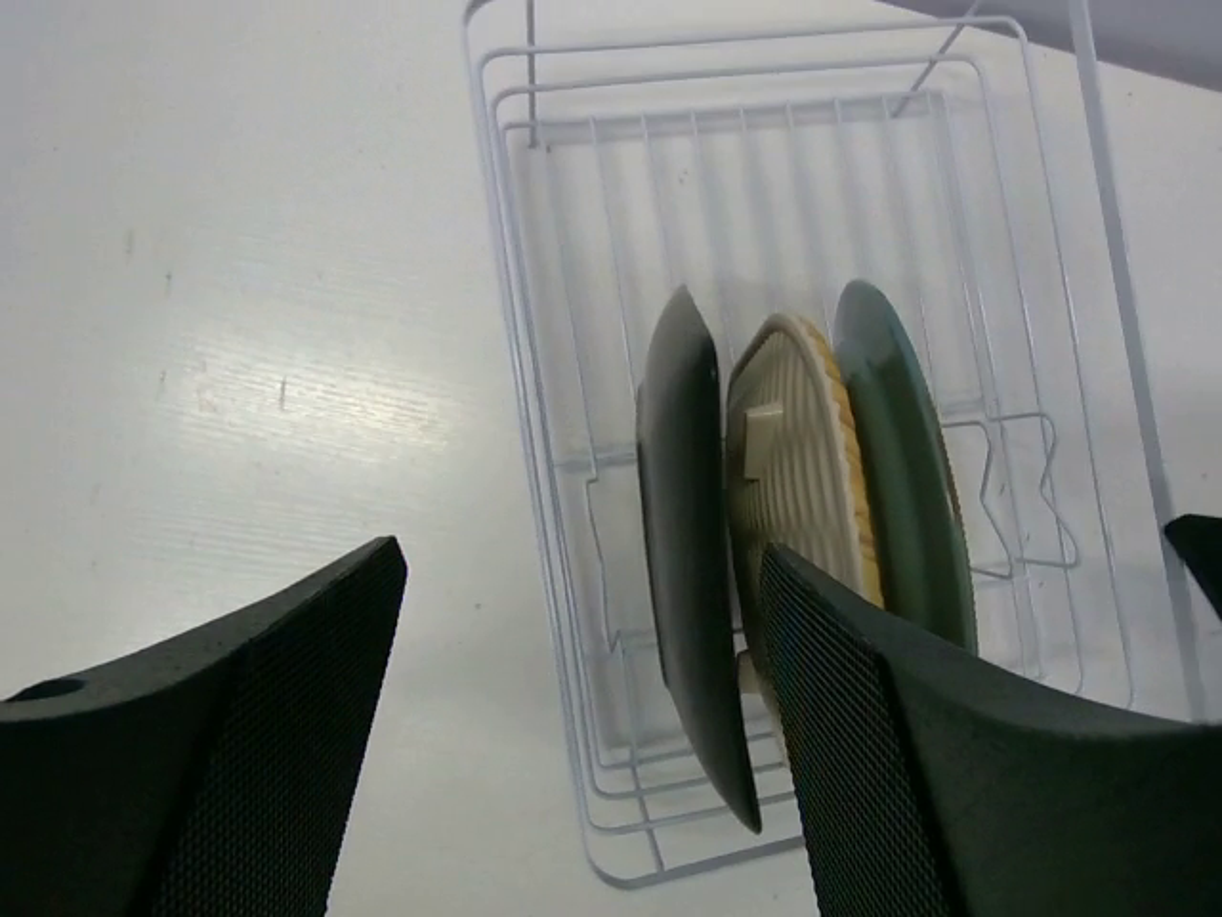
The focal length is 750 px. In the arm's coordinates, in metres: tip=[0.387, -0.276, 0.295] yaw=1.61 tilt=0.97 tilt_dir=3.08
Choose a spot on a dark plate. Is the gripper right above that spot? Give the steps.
Dark plate: pixel (680, 390)
Where the gripper would land: (530, 536)
Offset right in the image ≈ 0.039 m
Offset up in the image ≈ 0.048 m
Image right, in the arm's axes = (cos(yaw), sin(yaw)) = (cos(1.61), sin(1.61)) = (-0.039, 0.999)
Image up, in the arm's axes = (-sin(yaw), cos(yaw)) = (-0.999, -0.039)
Move = offset right × image right + offset up × image up = 0.039 × (-0.039, 0.999) + 0.048 × (-0.999, -0.039) = (-0.049, 0.037) m
Goal = tip + move = (0.387, -0.276) + (-0.049, 0.037) = (0.338, -0.239) m
Length of the move = √((-0.049)² + 0.037²) = 0.061 m
Lined up (within 0.02 m)? 0.061 ≥ 0.02, so no
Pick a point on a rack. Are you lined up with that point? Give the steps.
Rack: pixel (753, 167)
Where the gripper would land: (530, 536)
Offset right in the image ≈ 0.129 m
Offset up in the image ≈ 0.224 m
Image right, in the arm's axes = (cos(yaw), sin(yaw)) = (cos(1.61), sin(1.61)) = (-0.039, 0.999)
Image up, in the arm's axes = (-sin(yaw), cos(yaw)) = (-0.999, -0.039)
Move = offset right × image right + offset up × image up = 0.129 × (-0.039, 0.999) + 0.224 × (-0.999, -0.039) = (-0.229, 0.120) m
Goal = tip + move = (0.387, -0.276) + (-0.229, 0.120) = (0.158, -0.156) m
Length of the move = √((-0.229)² + 0.120²) = 0.259 m
Lined up (within 0.02 m)? 0.259 ≥ 0.02, so no
